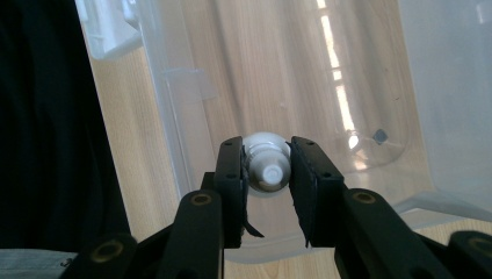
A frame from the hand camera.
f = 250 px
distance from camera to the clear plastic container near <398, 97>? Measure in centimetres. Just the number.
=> 21.9
